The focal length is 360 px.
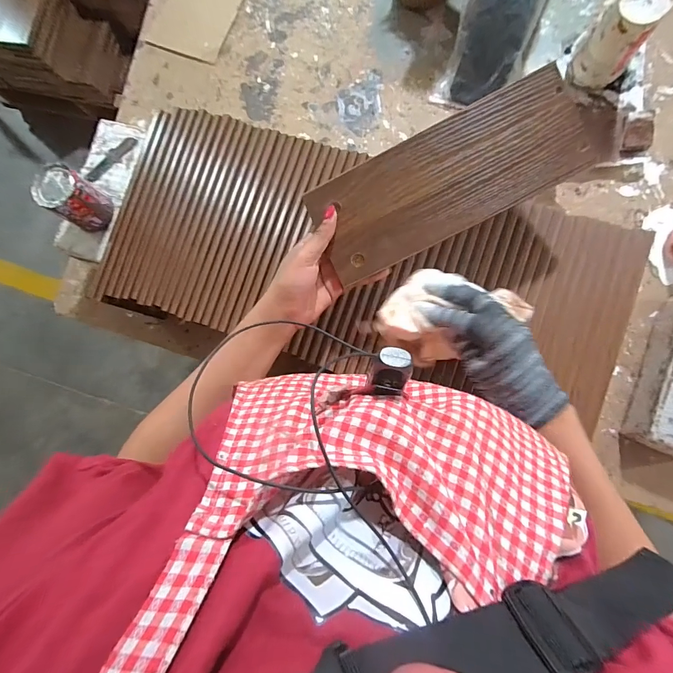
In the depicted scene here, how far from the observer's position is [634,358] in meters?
0.54

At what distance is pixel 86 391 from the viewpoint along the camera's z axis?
5.241 ft

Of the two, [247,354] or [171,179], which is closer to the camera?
[247,354]

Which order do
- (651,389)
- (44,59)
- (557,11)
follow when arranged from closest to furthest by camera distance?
(651,389)
(557,11)
(44,59)

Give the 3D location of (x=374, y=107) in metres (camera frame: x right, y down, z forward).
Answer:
(0.065, -0.400, 0.634)

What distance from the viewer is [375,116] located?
63.3cm

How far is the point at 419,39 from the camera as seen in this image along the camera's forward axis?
640 mm

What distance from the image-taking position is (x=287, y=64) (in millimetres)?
656

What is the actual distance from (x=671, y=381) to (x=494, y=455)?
42.9 cm

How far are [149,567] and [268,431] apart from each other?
88mm

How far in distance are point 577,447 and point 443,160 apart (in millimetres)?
318

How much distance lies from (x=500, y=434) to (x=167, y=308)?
0.45 m

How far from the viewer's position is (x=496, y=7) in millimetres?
530

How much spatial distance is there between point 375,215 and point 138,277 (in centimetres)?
35.1

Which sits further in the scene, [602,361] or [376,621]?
[602,361]

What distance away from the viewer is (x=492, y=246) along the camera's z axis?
471mm

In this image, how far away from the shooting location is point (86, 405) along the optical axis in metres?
1.63

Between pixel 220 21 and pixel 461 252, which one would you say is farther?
pixel 220 21

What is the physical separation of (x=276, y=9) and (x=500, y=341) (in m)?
0.74

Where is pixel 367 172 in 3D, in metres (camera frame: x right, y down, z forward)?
(0.033, -0.180, 0.398)

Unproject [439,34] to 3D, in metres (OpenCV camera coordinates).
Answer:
(0.178, -0.525, 0.635)

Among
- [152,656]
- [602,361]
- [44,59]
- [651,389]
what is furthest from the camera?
[44,59]

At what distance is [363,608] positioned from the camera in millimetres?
155
